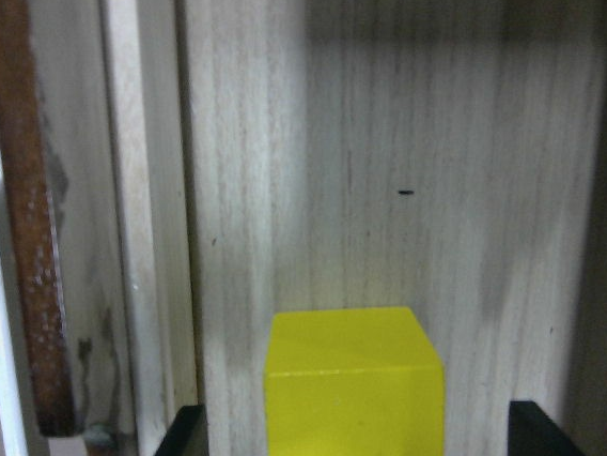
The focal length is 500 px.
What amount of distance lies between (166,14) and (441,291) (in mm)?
128

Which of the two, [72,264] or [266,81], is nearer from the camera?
[72,264]

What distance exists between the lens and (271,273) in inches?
6.92

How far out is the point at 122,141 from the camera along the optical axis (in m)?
0.128

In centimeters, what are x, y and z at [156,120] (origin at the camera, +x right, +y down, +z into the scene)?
(-4.0, -2.9, 13.7)

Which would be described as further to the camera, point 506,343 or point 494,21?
point 506,343

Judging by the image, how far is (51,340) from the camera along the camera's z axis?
0.106 m

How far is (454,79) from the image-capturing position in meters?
0.164

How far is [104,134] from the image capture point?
0.405 feet

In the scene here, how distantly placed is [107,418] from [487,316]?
0.428 ft

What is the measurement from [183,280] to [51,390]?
60 millimetres

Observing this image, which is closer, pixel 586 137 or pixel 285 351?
pixel 285 351

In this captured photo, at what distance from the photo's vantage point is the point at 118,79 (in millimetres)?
125

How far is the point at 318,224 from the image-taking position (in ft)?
0.567

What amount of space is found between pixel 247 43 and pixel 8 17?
0.260ft

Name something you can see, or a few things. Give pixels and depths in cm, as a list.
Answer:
- block (355, 400): 13.3 cm

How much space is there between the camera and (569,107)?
0.546 feet

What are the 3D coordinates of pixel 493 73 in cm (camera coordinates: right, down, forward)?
(6.3, -5.1, 16.4)
